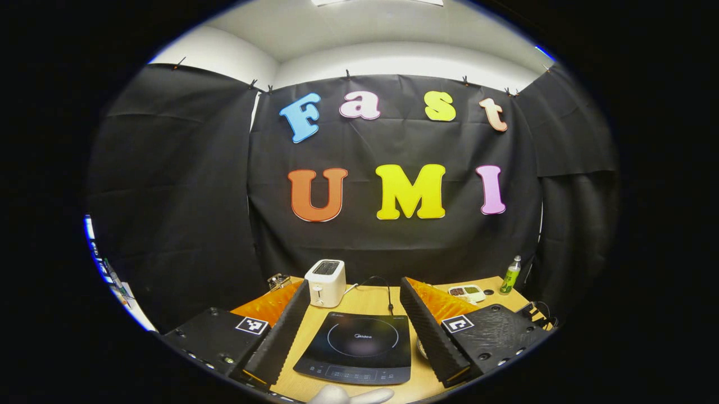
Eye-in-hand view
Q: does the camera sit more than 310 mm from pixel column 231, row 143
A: Yes.
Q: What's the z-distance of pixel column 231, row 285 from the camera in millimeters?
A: About 647 mm.
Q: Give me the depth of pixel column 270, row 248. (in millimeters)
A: About 862 mm.
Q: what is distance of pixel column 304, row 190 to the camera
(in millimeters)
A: About 842 mm.
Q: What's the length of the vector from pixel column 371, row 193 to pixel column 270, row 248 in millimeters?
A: About 630 mm.
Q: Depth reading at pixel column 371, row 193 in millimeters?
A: About 815 mm.
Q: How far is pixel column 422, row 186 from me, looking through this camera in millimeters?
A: About 786 mm.
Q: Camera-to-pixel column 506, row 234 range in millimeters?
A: About 721 mm.
